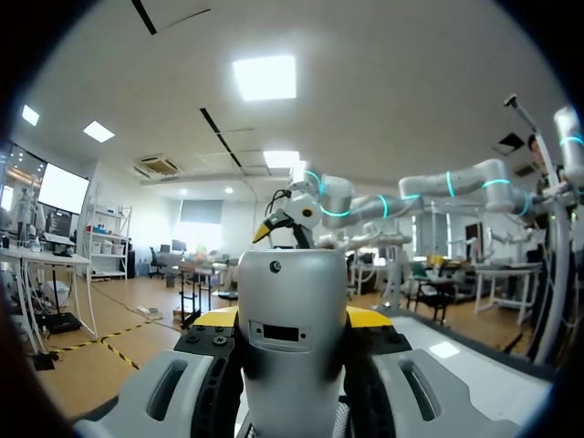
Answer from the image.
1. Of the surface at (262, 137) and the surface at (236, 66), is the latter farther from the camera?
No.
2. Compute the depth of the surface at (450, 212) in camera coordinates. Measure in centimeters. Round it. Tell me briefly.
Approximately 380cm.
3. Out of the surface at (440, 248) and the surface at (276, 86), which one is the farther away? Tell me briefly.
Looks like the surface at (440, 248).
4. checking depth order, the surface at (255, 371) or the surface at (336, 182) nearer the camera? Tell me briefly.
The closer one is the surface at (255, 371).
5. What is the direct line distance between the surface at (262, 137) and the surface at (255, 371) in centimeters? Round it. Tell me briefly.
About 295cm apart.
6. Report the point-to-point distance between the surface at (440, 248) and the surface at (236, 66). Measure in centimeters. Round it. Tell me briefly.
Roughly 526cm in a straight line.
